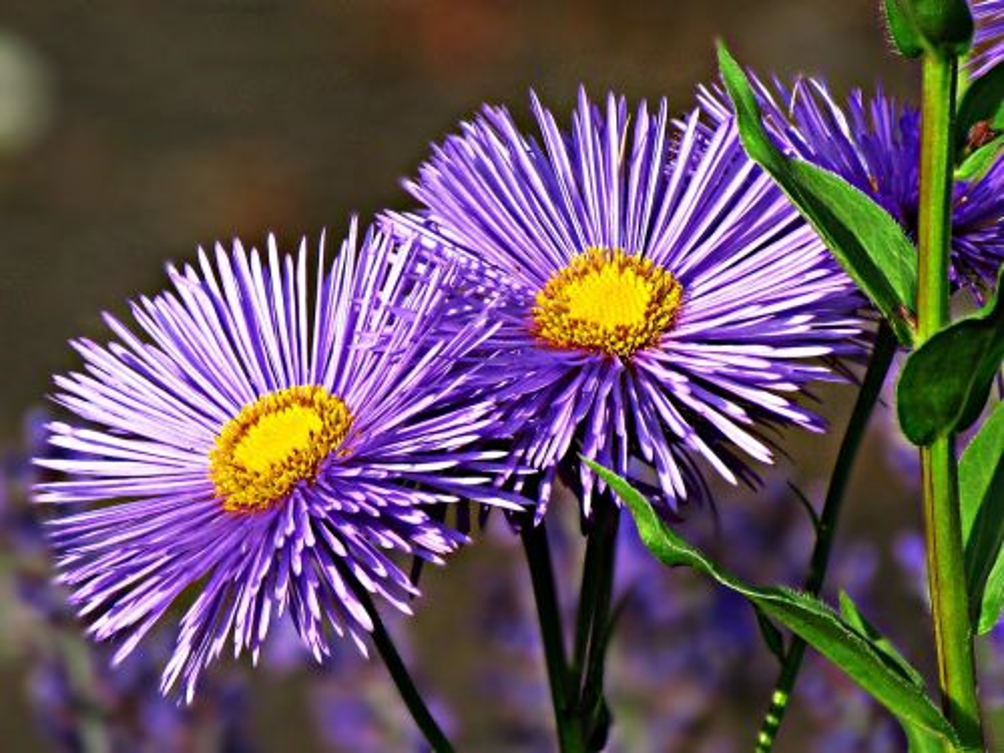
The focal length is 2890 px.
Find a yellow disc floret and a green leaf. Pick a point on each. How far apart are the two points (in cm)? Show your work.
Yellow disc floret: pixel (607, 304), depth ~ 28.7 cm
Green leaf: pixel (836, 213), depth ~ 26.5 cm
Difference across the image ~ 2.2 cm
Depth difference = 28.7 - 26.5 = 2.2 cm
Distance = sqrt(difference across the image**2 + depth difference**2) = sqrt(2.2**2 + 2.2**2) = 3.1 cm
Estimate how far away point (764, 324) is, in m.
0.280
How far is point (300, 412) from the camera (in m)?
0.298
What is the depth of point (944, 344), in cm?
25.6
